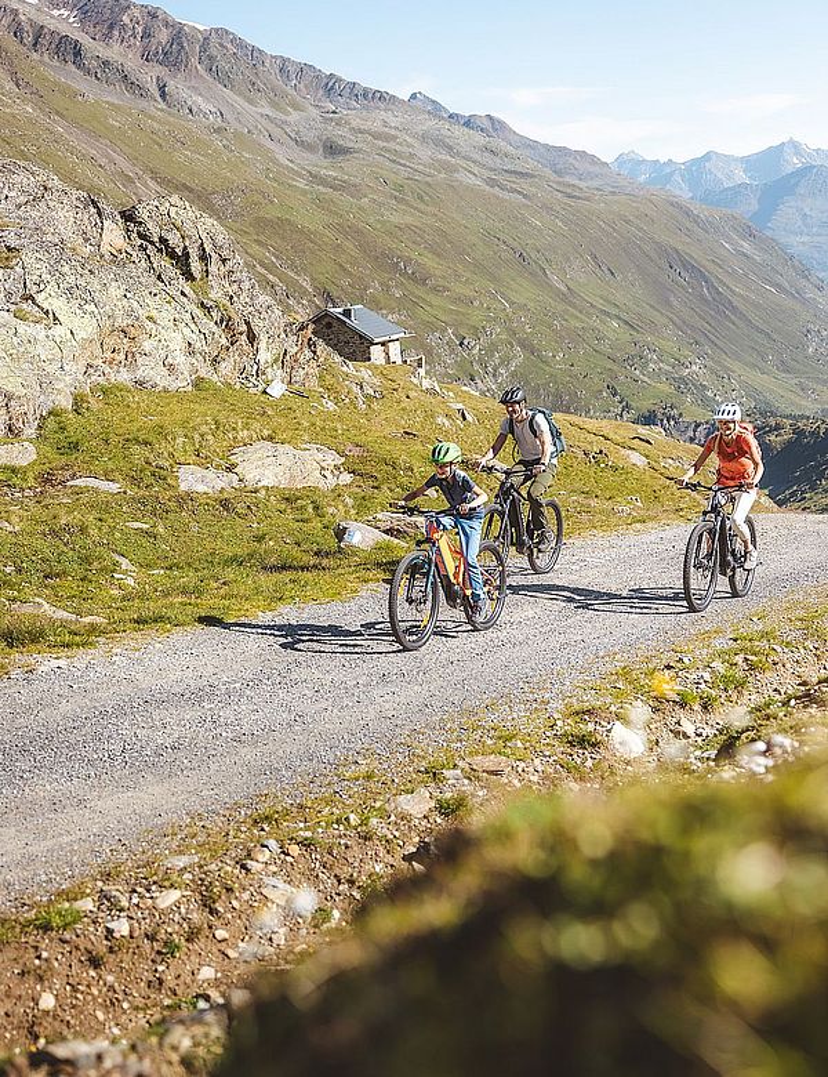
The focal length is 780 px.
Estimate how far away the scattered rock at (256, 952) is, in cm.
593.4
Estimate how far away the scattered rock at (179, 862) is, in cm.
697.3
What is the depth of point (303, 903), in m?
6.516
